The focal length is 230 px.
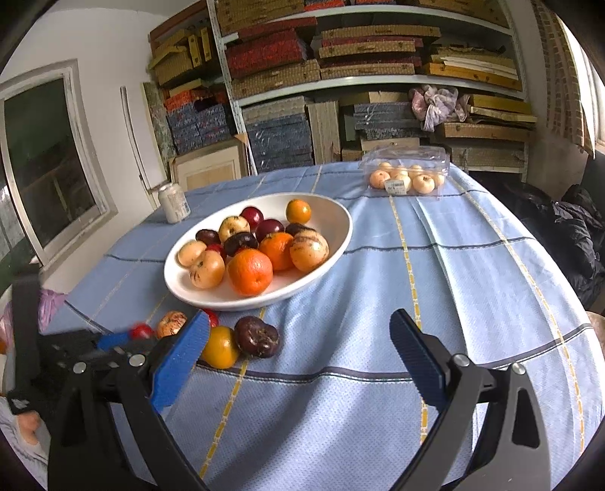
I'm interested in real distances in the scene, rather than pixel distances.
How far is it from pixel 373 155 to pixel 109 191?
1.480 metres

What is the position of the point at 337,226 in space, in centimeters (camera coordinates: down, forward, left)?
(-3.0, 30.0, -5.1)

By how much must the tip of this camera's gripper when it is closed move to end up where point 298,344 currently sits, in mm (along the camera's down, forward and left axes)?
(48, 64, 1)

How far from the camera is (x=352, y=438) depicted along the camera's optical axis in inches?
4.53

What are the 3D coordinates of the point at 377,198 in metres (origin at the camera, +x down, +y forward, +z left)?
(-0.091, 0.398, -0.141)

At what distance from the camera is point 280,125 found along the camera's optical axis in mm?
1257

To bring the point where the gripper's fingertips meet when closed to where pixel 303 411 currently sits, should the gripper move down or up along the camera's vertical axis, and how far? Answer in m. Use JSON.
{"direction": "down", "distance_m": 0.076}

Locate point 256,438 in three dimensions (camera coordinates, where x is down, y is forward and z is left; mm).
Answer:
(138, 125, 31)

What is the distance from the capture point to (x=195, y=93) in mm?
1307

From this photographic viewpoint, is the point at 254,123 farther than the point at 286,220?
Yes

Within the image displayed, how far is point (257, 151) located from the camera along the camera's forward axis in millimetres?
1373

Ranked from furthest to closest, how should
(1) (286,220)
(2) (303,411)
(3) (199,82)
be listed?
(3) (199,82), (1) (286,220), (2) (303,411)

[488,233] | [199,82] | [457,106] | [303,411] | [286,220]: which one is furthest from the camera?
[199,82]

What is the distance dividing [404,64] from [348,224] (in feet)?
4.024

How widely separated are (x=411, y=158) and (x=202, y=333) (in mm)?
424

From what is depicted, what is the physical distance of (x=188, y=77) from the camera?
4.051 feet

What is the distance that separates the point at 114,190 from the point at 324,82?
1.414 metres

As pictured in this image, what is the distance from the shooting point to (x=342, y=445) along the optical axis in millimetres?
112

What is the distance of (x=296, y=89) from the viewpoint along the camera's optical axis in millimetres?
1084

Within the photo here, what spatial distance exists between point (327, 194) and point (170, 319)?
35.9 cm

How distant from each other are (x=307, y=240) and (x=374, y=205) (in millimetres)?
198

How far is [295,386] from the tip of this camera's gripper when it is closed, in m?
0.078

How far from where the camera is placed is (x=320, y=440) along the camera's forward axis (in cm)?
11.5

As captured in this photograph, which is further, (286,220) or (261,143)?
(261,143)

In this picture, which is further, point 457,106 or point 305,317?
point 457,106

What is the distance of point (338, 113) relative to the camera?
1.229 meters

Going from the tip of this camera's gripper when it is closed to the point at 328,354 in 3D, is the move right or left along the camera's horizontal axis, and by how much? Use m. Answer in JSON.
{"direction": "right", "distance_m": 0.022}
